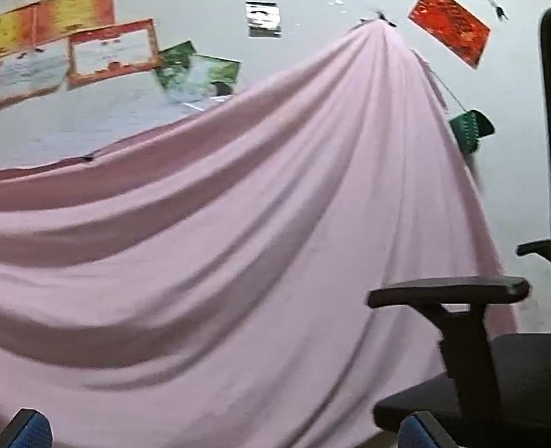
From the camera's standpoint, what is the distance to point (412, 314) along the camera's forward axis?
1.075 metres

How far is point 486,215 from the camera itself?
1.239 meters

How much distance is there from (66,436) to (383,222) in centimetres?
98.1

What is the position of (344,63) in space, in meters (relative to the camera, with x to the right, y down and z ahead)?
(0.225, -0.510, 1.239)

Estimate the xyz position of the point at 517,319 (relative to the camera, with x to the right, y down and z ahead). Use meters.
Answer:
(0.753, 0.256, 1.096)

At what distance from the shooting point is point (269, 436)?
0.903 meters

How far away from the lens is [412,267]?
43.40 inches

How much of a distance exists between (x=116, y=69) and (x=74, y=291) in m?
0.668

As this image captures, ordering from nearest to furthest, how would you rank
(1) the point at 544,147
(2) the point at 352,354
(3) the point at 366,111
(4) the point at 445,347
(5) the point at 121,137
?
1. (4) the point at 445,347
2. (2) the point at 352,354
3. (5) the point at 121,137
4. (3) the point at 366,111
5. (1) the point at 544,147

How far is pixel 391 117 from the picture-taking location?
1200mm

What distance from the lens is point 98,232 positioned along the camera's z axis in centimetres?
96.5

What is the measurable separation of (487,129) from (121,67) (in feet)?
3.685

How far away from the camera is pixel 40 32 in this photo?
1.108 meters

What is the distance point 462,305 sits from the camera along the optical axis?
0.489 metres

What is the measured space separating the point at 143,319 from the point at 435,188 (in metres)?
0.894

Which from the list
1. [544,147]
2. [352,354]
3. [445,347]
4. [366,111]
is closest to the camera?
[445,347]

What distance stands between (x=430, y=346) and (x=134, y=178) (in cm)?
91.4

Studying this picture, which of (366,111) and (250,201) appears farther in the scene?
(366,111)

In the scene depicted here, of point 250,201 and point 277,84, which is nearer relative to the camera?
point 250,201

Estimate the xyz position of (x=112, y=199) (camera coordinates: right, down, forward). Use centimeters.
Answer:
(-40.5, -7.0, 98.9)

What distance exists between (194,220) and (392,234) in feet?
1.734

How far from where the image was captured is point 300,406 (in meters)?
0.933
